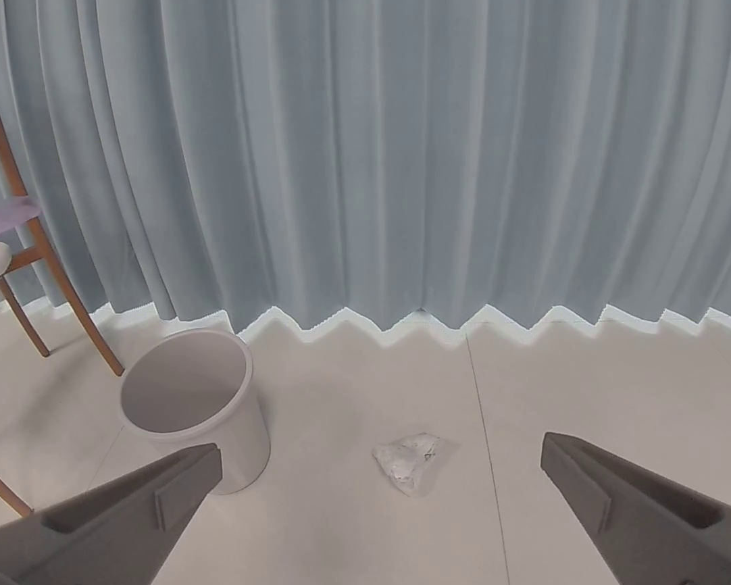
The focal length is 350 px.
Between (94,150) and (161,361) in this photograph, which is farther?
(94,150)

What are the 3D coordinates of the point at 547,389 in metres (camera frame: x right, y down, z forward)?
(0.411, 0.224, 0.725)

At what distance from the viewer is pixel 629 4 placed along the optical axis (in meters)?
0.43

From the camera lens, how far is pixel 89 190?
30.15 inches

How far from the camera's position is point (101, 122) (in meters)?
0.63

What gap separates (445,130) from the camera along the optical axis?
2.117ft

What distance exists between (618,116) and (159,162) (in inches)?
40.64

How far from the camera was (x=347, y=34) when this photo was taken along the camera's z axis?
0.56 metres

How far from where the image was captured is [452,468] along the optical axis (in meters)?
0.60

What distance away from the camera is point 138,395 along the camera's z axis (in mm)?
525

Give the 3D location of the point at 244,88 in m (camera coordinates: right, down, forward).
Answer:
(-0.264, -0.432, 0.661)

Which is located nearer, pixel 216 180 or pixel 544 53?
pixel 544 53

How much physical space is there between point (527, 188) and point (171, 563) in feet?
3.29

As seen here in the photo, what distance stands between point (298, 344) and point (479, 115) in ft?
2.25

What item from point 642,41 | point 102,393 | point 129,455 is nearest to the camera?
point 642,41

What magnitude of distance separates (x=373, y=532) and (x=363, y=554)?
40 millimetres

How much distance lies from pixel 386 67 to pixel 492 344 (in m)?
0.68

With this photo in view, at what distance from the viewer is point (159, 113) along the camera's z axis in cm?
67.6

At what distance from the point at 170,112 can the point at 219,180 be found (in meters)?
0.21

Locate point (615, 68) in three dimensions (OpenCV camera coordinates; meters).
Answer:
(0.490, -0.437, 0.510)

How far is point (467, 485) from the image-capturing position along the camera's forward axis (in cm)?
57.4

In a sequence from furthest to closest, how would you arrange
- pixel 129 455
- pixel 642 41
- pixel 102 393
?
pixel 102 393, pixel 129 455, pixel 642 41

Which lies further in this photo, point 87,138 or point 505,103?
point 87,138
